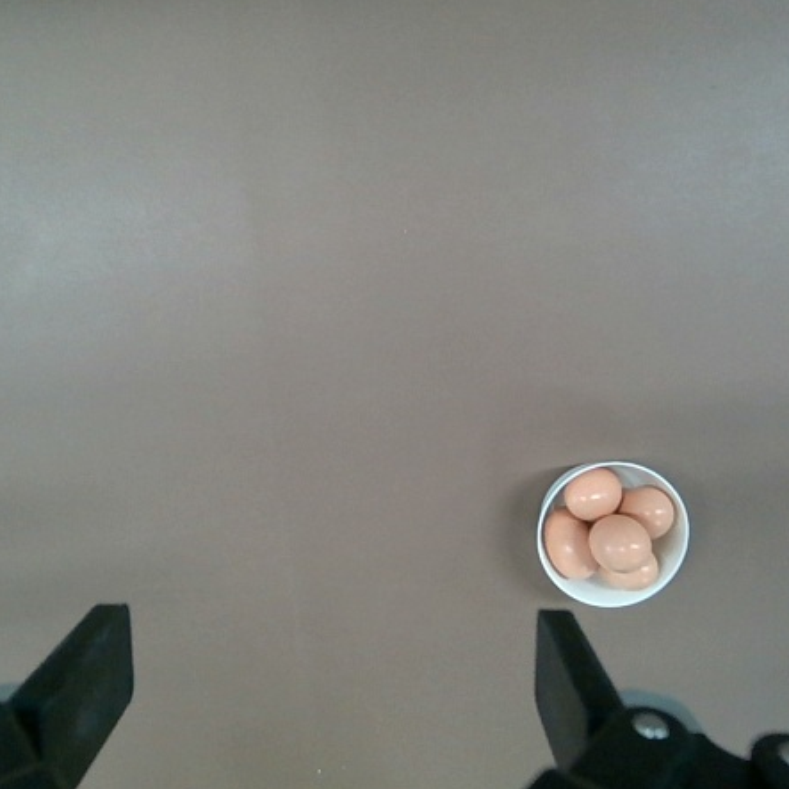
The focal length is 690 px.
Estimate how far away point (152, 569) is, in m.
0.60
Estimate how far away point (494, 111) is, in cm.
54.1
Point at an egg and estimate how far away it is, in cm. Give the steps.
Pixel: (565, 535)
Edges: (558, 510), (577, 577)
Size in pixels = sqrt((577 - 558)^2 + (577 - 510)^2) = 70 px
Actual size: about 5.3 cm
Distance from the camera = focal length * actual size / size in pixels = 690 * 5.3 / 70 = 52.2 cm
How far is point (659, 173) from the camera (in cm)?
54.4
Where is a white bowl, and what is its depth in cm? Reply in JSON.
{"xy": [592, 592], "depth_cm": 54.1}
